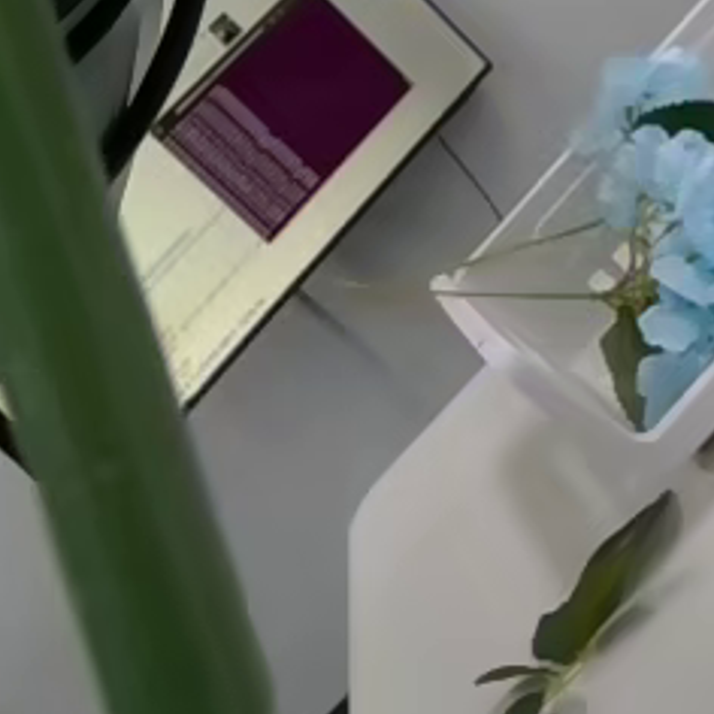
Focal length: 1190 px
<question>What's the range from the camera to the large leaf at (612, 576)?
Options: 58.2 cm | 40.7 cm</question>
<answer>58.2 cm</answer>
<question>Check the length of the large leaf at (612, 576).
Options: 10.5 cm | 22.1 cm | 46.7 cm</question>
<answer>10.5 cm</answer>
